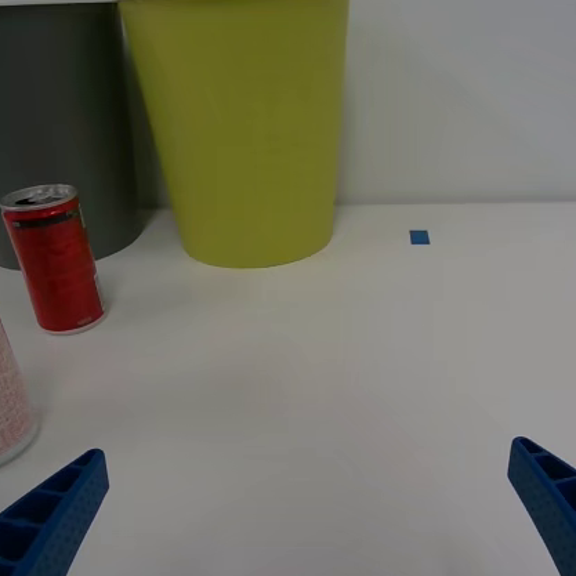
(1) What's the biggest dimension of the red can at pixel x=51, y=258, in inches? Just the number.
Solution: 4.4
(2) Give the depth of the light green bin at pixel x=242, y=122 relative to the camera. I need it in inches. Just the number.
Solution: 17.2
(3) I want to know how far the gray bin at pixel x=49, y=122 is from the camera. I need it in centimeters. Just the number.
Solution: 45.6
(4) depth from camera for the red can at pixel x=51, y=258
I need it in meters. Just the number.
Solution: 0.390
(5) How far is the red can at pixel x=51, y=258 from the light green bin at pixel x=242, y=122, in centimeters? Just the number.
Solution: 18.1
